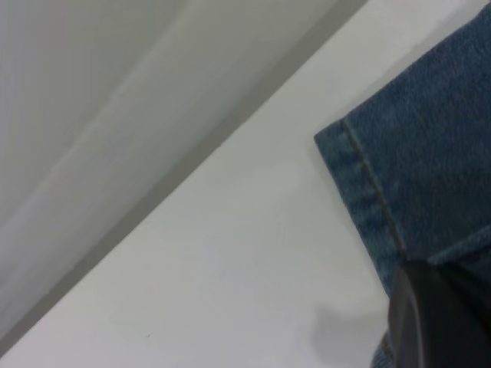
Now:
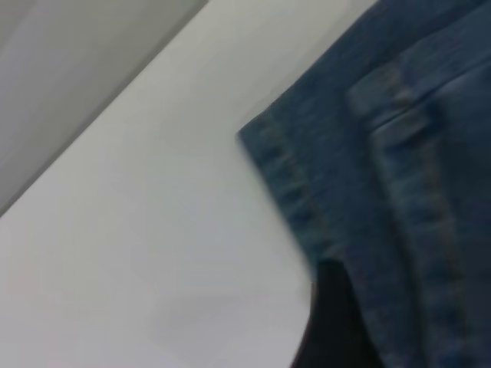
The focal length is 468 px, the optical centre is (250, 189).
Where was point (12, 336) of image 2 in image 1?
out of view
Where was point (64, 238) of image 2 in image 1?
[172, 282]
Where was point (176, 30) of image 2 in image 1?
[298, 68]
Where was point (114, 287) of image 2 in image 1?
[229, 333]
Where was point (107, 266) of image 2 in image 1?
[220, 310]
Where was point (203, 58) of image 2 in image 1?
[329, 93]
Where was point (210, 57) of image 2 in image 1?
[336, 91]
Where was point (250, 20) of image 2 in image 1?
[381, 53]
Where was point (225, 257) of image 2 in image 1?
[359, 299]
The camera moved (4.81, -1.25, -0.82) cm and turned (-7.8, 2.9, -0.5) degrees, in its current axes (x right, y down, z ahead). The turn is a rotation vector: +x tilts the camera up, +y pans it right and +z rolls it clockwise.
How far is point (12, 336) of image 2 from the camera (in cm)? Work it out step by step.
Same point in image 1: out of view, so can't triangulate
Depth by eye ~ 27.8 cm
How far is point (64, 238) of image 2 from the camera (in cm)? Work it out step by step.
Same point in image 1: (172, 282)
Lens distortion: small
Without the rotation = (172, 282) rotated by (7.8, -2.9, 0.5) degrees = (148, 217)
Disparity in x = 148 - 64 = 84 px
Pixels from centre = 148 - 250 = -102 px
Depth = (focal length * move right - pixels from centre * move ahead) / disparity = (468 * 4.81 - (-102) * (-0.82)) / 84 = (2251.08 - 83.64) / 84 = 2167.44 / 84 = 25.8 cm
